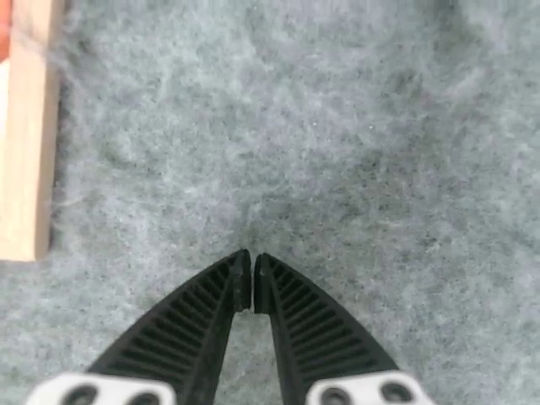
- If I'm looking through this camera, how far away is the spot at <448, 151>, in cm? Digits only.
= 12.8
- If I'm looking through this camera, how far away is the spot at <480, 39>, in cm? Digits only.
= 12.4
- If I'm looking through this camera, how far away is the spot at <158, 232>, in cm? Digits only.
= 12.3
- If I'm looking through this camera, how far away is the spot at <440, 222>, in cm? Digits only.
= 13.1
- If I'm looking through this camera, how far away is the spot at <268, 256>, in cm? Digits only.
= 12.2
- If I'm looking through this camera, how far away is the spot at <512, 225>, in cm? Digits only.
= 13.3
